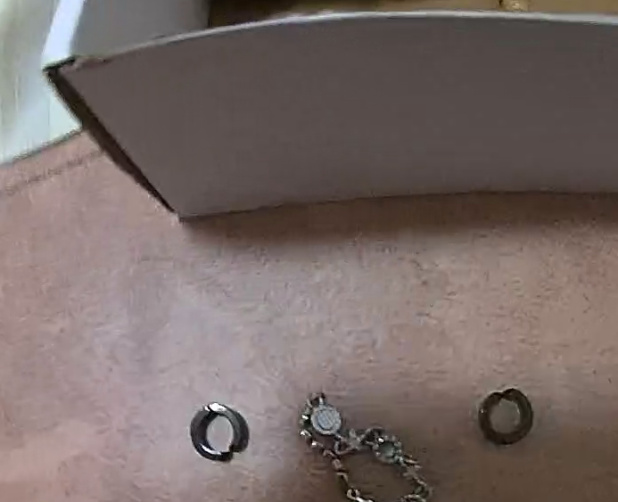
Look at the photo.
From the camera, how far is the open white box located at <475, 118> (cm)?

10.2 centimeters

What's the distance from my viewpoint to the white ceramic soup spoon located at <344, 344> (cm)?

I can't see the white ceramic soup spoon here.

